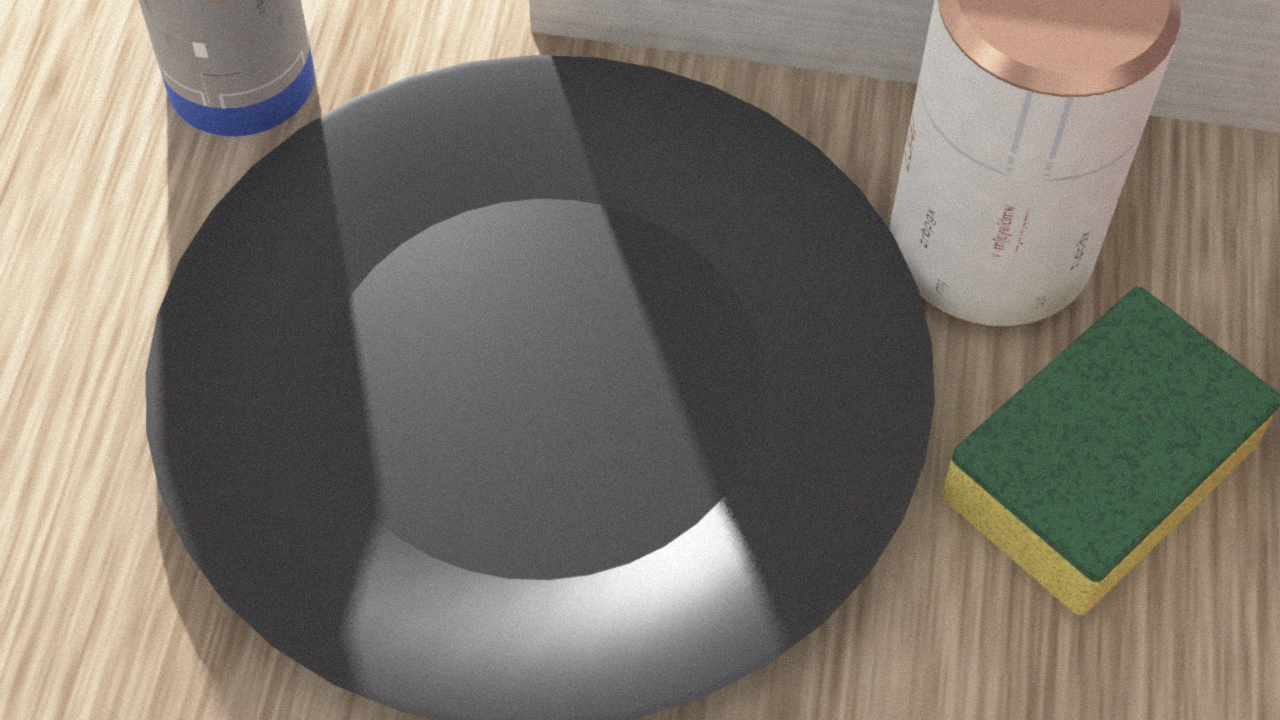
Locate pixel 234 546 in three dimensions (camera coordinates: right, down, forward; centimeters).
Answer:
(-11.6, 5.3, 56.6)

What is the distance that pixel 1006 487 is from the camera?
0.562 meters

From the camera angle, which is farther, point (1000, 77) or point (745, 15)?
point (745, 15)

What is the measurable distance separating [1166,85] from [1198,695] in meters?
0.210

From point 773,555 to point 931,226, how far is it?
0.365 ft

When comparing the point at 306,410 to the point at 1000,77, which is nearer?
the point at 1000,77

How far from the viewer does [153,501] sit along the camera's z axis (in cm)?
59.0

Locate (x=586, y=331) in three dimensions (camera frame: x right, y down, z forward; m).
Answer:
(-0.017, -0.009, 0.618)

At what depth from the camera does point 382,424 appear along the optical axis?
1.966 feet

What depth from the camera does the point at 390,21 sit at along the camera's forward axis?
2.259 ft

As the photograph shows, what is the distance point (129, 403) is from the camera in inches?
23.90

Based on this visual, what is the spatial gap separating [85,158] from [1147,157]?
0.353 meters

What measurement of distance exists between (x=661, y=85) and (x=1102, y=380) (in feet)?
0.581

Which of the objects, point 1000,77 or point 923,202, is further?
point 923,202

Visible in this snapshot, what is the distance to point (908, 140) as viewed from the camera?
59.5 centimetres

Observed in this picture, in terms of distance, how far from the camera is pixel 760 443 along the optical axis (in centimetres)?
59.6

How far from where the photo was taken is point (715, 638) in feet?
1.815

